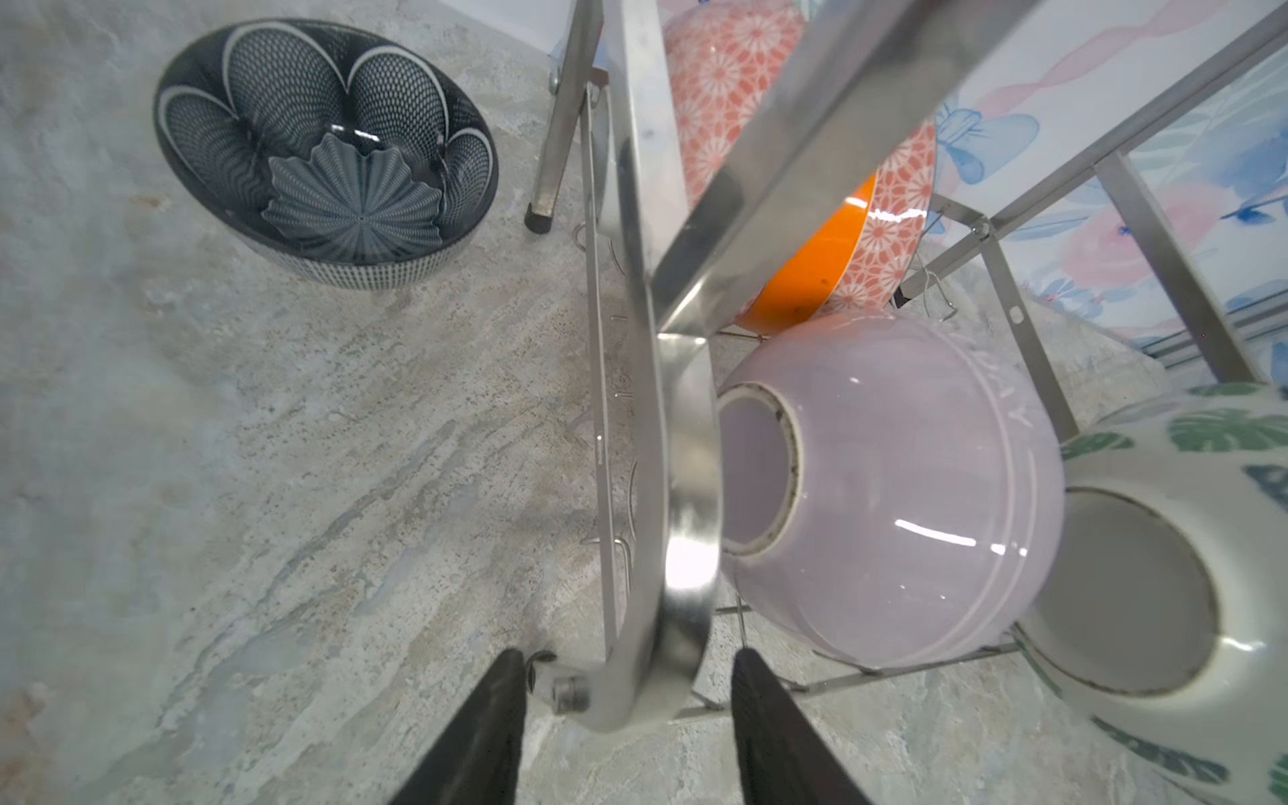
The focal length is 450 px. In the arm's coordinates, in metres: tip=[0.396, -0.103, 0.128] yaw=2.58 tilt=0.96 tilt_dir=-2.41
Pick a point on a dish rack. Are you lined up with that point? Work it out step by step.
Dish rack: pixel (679, 488)
Spot straight below the gripper: (630, 674)
Error right in the image ≈ -0.005 m (measured in the arm's xy plane; from this camera angle, the point appears right of the landing spot)
Error up in the image ≈ 0.028 m
Image right, in the arm's axes = (cos(yaw), sin(yaw)) = (cos(2.58), sin(2.58)) = (-0.846, 0.533)
Image up, in the arm's axes = (-sin(yaw), cos(yaw)) = (-0.533, -0.846)
Move = error right · image right + error up · image up = -0.005 · (-0.846, 0.533) + 0.028 · (-0.533, -0.846) = (-0.011, -0.026) m
New position = tip + move = (0.396, -0.103) + (-0.011, -0.026) = (0.385, -0.129) m
Distance to move = √((-0.011)² + (-0.026)²) = 0.028 m
Lined up (within 0.02 m)? 0.028 ≥ 0.02, so no
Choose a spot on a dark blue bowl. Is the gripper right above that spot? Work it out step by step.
Dark blue bowl: pixel (327, 153)
Spot straight below the gripper: (630, 674)
Error right in the image ≈ -0.120 m
Error up in the image ≈ 0.202 m
Image right, in the arm's axes = (cos(yaw), sin(yaw)) = (cos(2.58), sin(2.58)) = (-0.846, 0.533)
Image up, in the arm's axes = (-sin(yaw), cos(yaw)) = (-0.533, -0.846)
Move = error right · image right + error up · image up = -0.120 · (-0.846, 0.533) + 0.202 · (-0.533, -0.846) = (-0.006, -0.235) m
New position = tip + move = (0.396, -0.103) + (-0.006, -0.235) = (0.390, -0.338) m
Distance to move = √((-0.006)² + (-0.235)²) = 0.235 m
Lined up (within 0.02 m)? 0.235 ≥ 0.02, so no
